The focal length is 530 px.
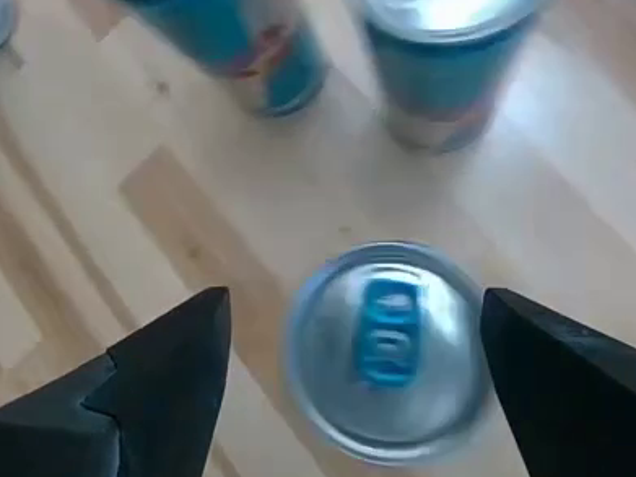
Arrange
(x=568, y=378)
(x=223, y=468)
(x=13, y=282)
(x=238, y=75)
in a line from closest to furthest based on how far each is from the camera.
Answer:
(x=568, y=378), (x=238, y=75), (x=223, y=468), (x=13, y=282)

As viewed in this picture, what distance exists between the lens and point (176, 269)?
0.279 meters

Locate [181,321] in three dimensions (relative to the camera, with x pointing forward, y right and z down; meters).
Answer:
(0.087, -0.022, 0.014)

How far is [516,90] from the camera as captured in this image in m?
0.246

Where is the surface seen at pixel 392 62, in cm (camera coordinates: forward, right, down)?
(14.5, 2.1, -4.9)

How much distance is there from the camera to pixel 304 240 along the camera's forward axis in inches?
10.44

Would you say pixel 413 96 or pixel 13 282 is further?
pixel 13 282

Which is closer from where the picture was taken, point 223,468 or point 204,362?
point 204,362

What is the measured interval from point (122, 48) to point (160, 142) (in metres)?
0.060

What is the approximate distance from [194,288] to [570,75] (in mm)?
209

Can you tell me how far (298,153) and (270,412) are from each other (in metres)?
0.130

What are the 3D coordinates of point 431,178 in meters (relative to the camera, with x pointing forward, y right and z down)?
(0.253, 0.054, -0.029)

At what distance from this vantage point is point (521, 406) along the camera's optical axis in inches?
3.60

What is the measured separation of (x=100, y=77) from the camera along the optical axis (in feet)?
0.962

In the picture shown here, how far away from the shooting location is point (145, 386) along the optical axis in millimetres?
66

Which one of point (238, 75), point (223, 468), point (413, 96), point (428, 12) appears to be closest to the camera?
point (428, 12)

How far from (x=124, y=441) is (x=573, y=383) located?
61 mm

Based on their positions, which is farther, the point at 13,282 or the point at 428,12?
the point at 13,282

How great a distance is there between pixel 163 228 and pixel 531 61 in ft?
0.659

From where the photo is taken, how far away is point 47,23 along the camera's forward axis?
302mm

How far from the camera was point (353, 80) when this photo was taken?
0.860ft

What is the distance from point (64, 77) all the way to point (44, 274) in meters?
0.114

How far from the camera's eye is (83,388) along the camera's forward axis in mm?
65
